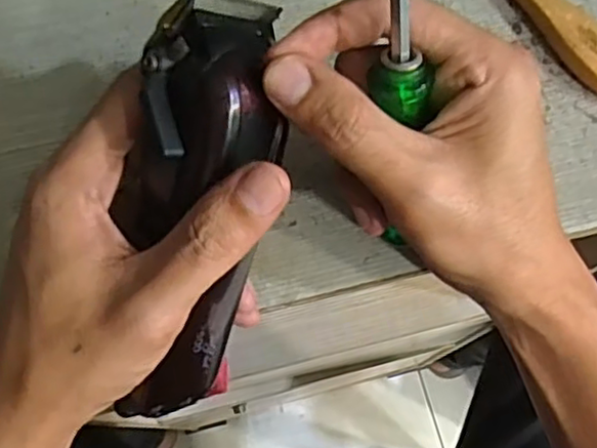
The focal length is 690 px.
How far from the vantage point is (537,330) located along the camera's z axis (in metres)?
0.269

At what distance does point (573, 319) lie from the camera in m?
0.264

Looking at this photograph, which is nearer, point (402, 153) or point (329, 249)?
point (402, 153)

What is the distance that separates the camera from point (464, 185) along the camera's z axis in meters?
0.236

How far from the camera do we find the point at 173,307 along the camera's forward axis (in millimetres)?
233

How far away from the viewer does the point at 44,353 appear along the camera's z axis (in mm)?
237

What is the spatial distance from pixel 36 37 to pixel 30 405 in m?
0.192

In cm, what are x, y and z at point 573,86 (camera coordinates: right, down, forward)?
(13.6, -6.8, 33.4)

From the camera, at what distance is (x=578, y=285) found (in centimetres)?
26.5

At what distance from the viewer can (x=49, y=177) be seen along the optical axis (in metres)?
0.244

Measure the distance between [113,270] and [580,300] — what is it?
0.574ft

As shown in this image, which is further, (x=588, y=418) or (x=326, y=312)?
(x=326, y=312)

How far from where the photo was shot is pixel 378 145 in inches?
9.06

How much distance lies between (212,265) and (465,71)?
108 mm

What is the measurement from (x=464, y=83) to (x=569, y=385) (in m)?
0.136

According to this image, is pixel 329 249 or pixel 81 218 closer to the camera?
pixel 81 218

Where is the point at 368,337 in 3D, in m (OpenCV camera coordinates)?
(0.059, 0.095, 0.580)

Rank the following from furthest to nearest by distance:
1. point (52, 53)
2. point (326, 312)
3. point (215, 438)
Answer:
point (215, 438)
point (326, 312)
point (52, 53)

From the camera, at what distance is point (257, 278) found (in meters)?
0.311

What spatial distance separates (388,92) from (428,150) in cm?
2.4

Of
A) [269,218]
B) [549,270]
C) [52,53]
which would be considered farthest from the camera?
[52,53]

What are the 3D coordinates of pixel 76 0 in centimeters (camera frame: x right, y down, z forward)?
(-11.4, -11.5, 35.2)

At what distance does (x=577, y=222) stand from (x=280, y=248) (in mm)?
138
